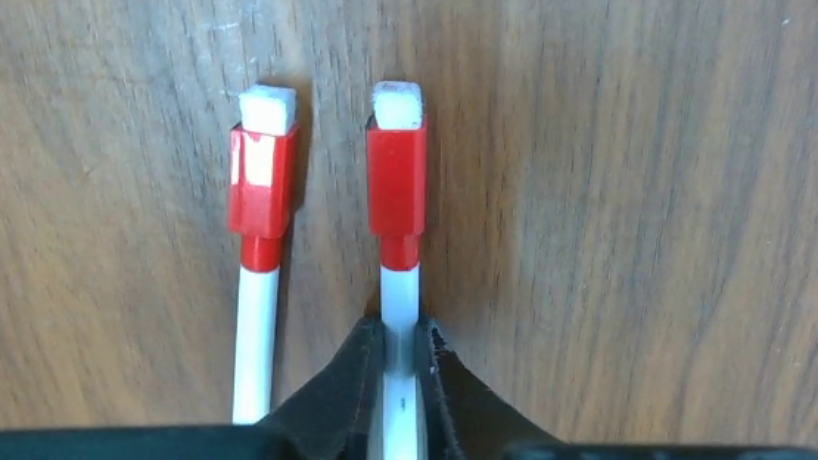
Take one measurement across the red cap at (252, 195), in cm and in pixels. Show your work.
Physical span ≈ 1.3 cm
Endpoints: (229, 194), (289, 199)
Span in pixels = √((289 - 229)² + (199 - 194)²) = 60 px
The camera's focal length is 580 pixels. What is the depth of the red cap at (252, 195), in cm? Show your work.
Distance = focal length × physical span / span in pixels = 580 × 1.3 / 60 = 12.6 cm
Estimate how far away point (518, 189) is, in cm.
13.3
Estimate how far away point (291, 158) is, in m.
0.123
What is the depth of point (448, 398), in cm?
9.0
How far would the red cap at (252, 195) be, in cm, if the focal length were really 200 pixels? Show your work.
Distance = focal length × physical span / span in pixels = 200 × 1.3 / 60 = 4.3 cm
